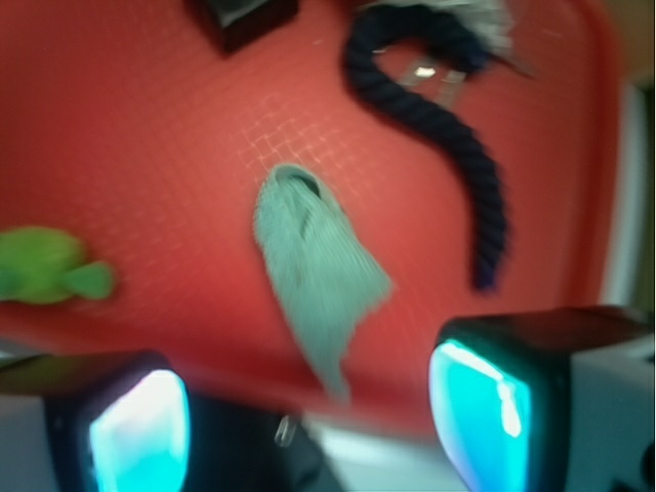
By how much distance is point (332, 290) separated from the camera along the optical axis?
0.495 feet

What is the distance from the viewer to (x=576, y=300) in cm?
18.5

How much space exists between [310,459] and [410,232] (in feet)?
0.423

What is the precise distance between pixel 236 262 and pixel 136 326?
0.059 m

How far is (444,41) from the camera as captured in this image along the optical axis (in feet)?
0.572

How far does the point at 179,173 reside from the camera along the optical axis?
169 mm

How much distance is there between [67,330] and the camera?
15.9 cm

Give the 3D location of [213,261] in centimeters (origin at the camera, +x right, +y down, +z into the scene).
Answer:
(-5.0, 0.6, 17.1)

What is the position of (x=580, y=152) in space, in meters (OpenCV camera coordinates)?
(0.162, -0.059, 0.191)

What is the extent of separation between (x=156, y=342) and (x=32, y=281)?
0.062 m

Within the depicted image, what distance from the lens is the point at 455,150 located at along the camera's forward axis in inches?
7.03

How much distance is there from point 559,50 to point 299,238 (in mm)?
199

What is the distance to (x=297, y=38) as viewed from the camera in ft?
0.567

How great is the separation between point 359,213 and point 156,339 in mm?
122

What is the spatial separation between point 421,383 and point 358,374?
3.6cm

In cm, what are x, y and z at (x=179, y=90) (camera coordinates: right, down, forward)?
(-6.7, -8.2, 16.8)

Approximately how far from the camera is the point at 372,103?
174 millimetres

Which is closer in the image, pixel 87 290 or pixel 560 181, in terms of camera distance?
pixel 87 290

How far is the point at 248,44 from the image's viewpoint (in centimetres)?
17.1
